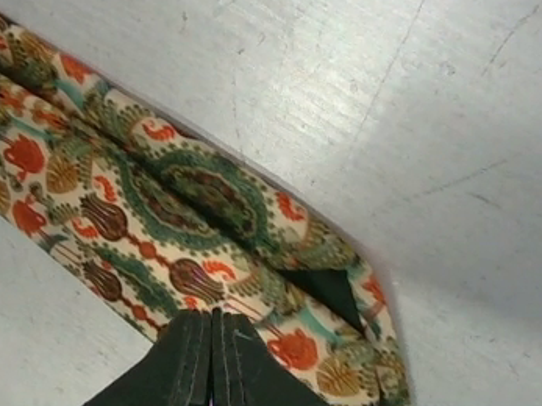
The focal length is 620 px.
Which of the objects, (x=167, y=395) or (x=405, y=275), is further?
(x=405, y=275)

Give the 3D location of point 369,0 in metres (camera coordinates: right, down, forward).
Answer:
(0.023, -0.047, 0.146)

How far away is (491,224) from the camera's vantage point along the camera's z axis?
0.156 meters

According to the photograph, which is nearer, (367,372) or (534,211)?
(534,211)

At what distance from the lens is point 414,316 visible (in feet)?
0.569

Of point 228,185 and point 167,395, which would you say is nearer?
point 167,395

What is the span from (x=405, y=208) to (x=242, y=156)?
0.153 ft

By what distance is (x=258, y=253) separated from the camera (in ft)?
0.598

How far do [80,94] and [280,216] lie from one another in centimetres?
7.1

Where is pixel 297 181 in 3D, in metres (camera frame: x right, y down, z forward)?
(0.007, -0.006, 0.171)

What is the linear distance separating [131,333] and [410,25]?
0.467 ft

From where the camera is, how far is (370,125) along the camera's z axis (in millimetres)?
157

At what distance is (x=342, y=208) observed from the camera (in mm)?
169

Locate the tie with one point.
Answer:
[108,194]

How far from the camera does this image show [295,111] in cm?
16.4

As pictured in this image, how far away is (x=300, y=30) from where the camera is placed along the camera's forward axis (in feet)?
0.509

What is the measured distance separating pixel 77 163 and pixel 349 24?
0.309ft

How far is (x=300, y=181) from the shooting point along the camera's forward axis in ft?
0.561
